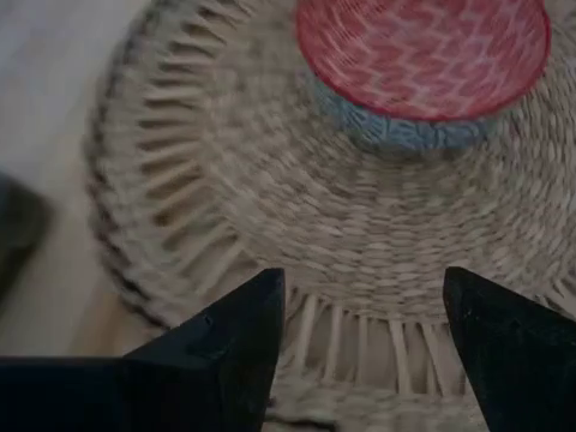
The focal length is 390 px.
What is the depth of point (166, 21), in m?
0.26
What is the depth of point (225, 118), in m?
0.23
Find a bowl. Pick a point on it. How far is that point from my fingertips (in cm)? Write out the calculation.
Where the fingertips would meet: pixel (372, 287), depth ≈ 11.0 cm
Bowl: pixel (423, 54), depth ≈ 18.1 cm
Forward = object depth - fingertip depth = 18.1 - 11.0 = 7.1 cm
Right of the fingertips ≈ 3.1 cm
Down from the fingertips ≈ -9.6 cm
Total distance = √(forward² + right² + down²) = √(7.1² + 3.1² + (-9.6)²) = 12.3 cm
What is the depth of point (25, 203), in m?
0.20
